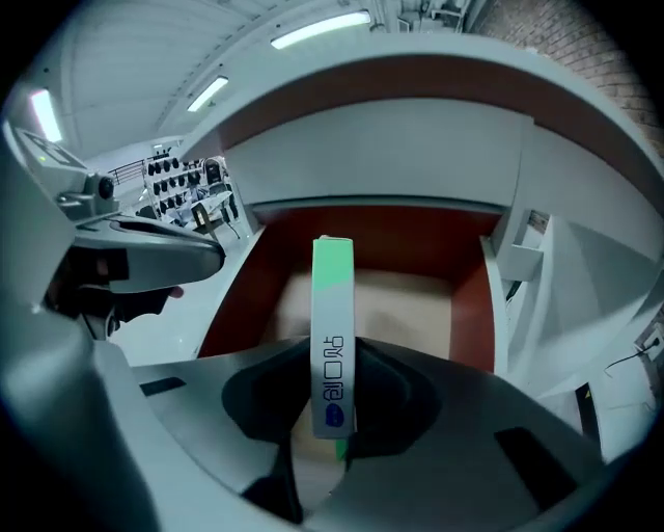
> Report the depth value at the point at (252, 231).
24.0 cm or so.
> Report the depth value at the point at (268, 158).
16.4 cm or so.
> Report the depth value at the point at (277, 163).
16.8 cm or so.
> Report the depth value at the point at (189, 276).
9.4 cm or so.
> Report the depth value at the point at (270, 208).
21.9 cm or so.
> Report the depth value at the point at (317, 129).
13.1 cm or so.
